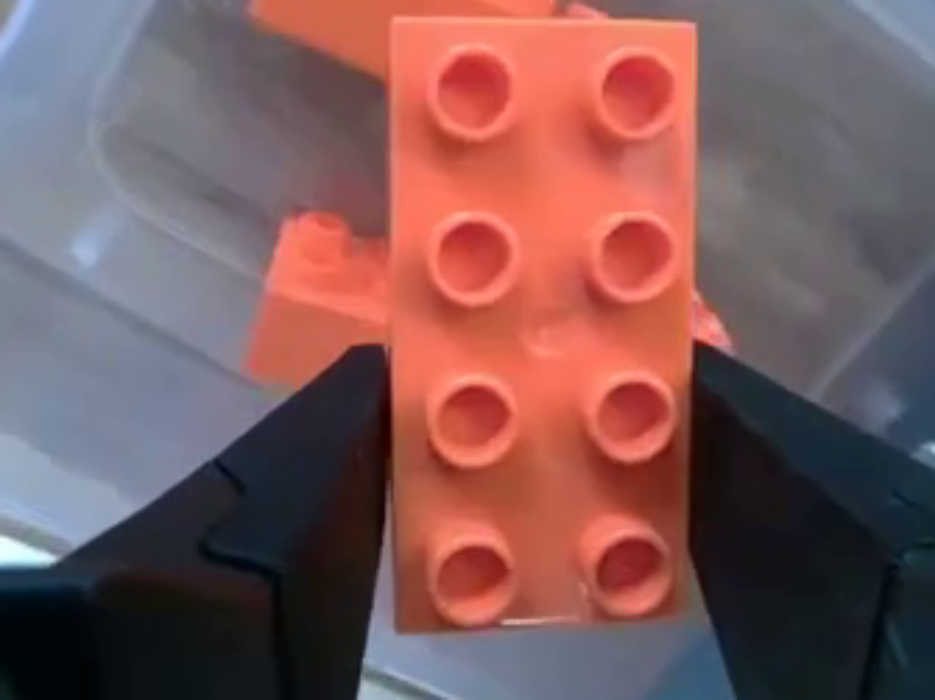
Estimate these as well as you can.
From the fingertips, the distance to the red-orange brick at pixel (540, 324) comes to two centimetres.
